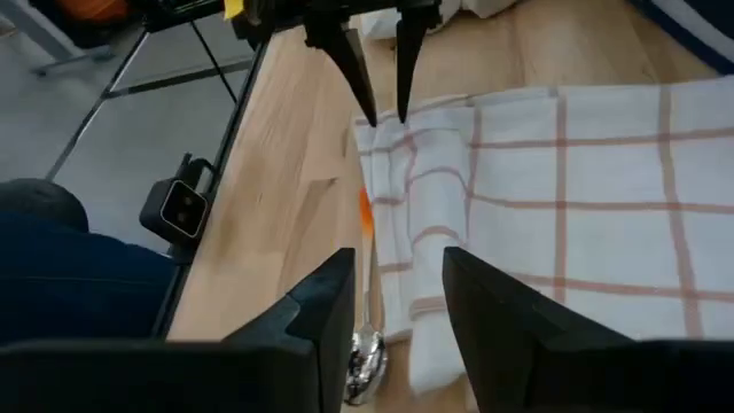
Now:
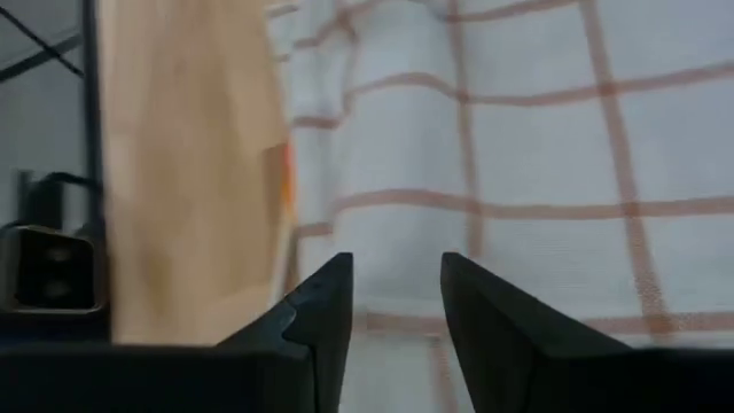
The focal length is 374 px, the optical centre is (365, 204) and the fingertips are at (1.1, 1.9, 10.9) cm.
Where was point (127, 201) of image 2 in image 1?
[229, 187]
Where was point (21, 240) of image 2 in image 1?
[174, 187]
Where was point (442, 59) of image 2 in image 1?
[464, 168]
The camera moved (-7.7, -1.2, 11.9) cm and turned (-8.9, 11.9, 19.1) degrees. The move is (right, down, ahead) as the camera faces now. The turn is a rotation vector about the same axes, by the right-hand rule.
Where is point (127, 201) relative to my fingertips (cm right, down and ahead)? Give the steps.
In image 1: (229, 187)
Lens distortion: small
Corrected for the turn = (229, 187) rotated by (8.9, -11.9, -19.1) degrees = (124, 189)
Shift in y = 189 − 201 = -12 px
Pixels from centre = 189 − 204 = -15 px
Depth = (focal length × move down − pixels from centre × move ahead) / shift = (374 × (-1.2) − (-15) × 11.9) / (-12) = (-448.8 − (-178.5)) / (-12) = -270.3 / (-12) = 22.5 cm
Right of the camera = (x − centre x) × depth / focal length = (127 − 365) × 22.5 / 374 = -14.3 cm
Down from the camera = (y − centre y) × depth / focal length = (201 − 204) × 22.5 / 374 = -0.2 cm
From the fingertips = (right, down, depth) − fingertips = (-14.3, -0.2, 22.5) − (1.1, 1.9, 10.9) = (-15.4, -2.1, 11.6) cm
Is that point where the fingertips would close? no
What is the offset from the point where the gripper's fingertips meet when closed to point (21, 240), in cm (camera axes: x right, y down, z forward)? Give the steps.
In image 1: (174, 187)
Lens distortion: small, but there's too little parallax to triangulate reliably
Depth ≈ 17.6 cm
Right of the camera ≈ -16.4 cm
Down from the camera ≈ 1.7 cm
From the fingertips = (right, down, depth) − fingertips = (-16.4, 1.7, 17.6) − (1.1, 1.9, 10.9) = (-17.5, -0.2, 6.7) cm
Is that point where the fingertips would close? no
